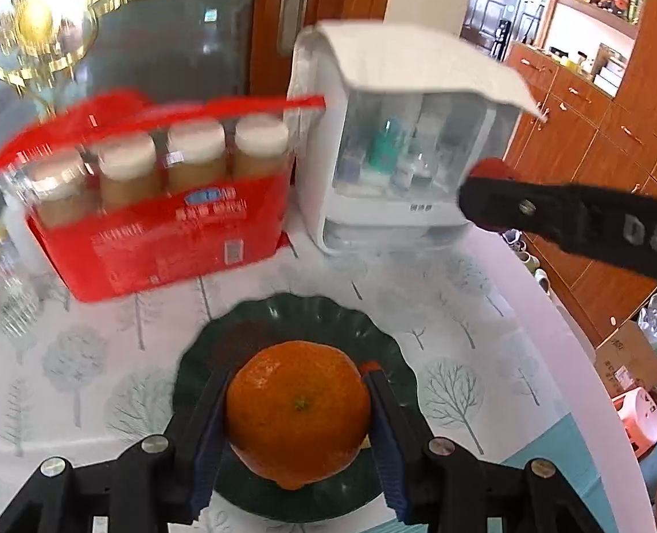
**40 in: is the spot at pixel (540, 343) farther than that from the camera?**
No

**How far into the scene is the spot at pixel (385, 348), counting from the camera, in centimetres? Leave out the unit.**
37.3

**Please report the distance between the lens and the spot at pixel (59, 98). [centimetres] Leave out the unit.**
34.7

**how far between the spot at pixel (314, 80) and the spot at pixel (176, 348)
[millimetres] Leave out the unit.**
344

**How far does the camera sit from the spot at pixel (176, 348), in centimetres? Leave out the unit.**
35.1

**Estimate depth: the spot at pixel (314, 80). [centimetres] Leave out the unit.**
37.5

